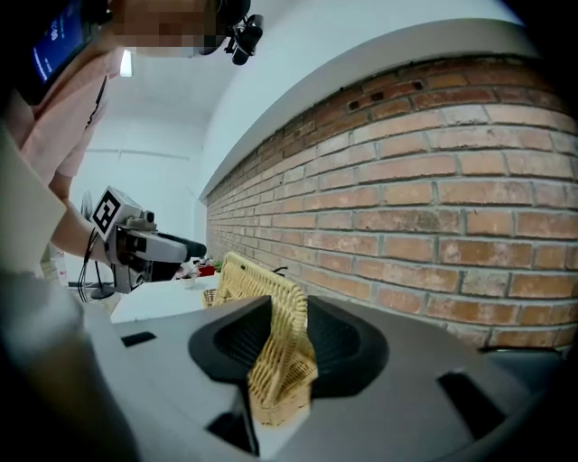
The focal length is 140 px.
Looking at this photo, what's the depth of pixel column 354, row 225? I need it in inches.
12.7in
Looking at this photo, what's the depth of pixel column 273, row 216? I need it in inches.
23.1in
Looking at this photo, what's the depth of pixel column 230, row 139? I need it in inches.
26.5in
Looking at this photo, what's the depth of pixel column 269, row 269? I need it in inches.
23.8in
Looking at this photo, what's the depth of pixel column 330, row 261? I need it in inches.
14.6in
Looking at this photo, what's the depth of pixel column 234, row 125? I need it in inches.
25.6in
